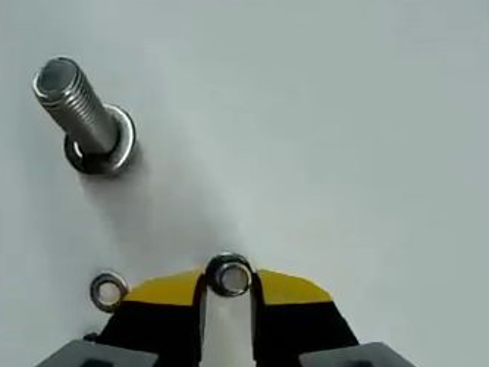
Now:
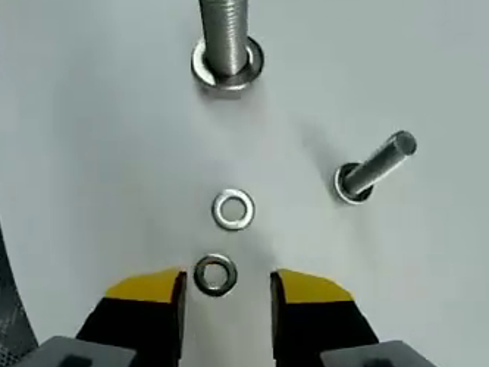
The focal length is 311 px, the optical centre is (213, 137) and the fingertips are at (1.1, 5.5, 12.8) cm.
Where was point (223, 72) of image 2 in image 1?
[91, 152]
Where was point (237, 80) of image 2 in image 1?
[108, 159]
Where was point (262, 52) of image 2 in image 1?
[133, 126]
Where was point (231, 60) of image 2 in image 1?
[95, 142]
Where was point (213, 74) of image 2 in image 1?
[82, 153]
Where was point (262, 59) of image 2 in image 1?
[136, 133]
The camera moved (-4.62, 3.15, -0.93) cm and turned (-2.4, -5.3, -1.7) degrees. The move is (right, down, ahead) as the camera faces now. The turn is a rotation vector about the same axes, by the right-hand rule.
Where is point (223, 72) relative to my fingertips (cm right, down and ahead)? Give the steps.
Match in image 1: (91, 152)
Lens distortion: small
Without the rotation = (91, 152) rotated by (2.4, 5.3, 1.7) degrees = (123, 136)
Parallax in x = 123 - 223 = -100 px
Pixels from centre = 123 - 213 = -90 px
Depth = (focal length × move right - pixels from centre × move ahead) / parallax = (311 × (-4.62) - (-90) × (-0.93)) / (-100) = (-1436.82 - 83.7) / (-100) = -1520.52 / (-100) = 15.2 cm
Right of the camera = (x - centre x) × depth / focal length = (223 - 213) × 15.2 / 311 = 0.5 cm
Down from the camera = (y - centre y) × depth / focal length = (72 - 137) × 15.2 / 311 = -3.2 cm
From the fingertips = (right, down, depth) - fingertips = (0.5, -3.2, 15.2) - (1.1, 5.5, 12.8) = (-0.6, -8.7, 2.4) cm
Would closing now pinch that exact spot? no
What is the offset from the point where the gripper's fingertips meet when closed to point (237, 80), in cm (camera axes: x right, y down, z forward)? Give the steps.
Match in image 1: (108, 159)
Lens distortion: small
Without the rotation = (108, 159) rotated by (2.4, 5.3, 1.7) degrees = (139, 143)
Parallax in x = 139 - 237 = -98 px
Pixels from centre = 139 - 213 = -74 px
Depth = (focal length × move right - pixels from centre × move ahead) / parallax = (311 × (-4.62) - (-74) × (-0.93)) / (-98) = (-1436.82 - 68.82) / (-98) = -1505.64 / (-98) = 15.4 cm
Right of the camera = (x - centre x) × depth / focal length = (237 - 213) × 15.4 / 311 = 1.2 cm
Down from the camera = (y - centre y) × depth / focal length = (80 - 137) × 15.4 / 311 = -2.8 cm
From the fingertips = (right, down, depth) - fingertips = (1.2, -2.8, 15.4) - (1.1, 5.5, 12.8) = (0.1, -8.3, 2.6) cm
Would closing now pinch that exact spot? no
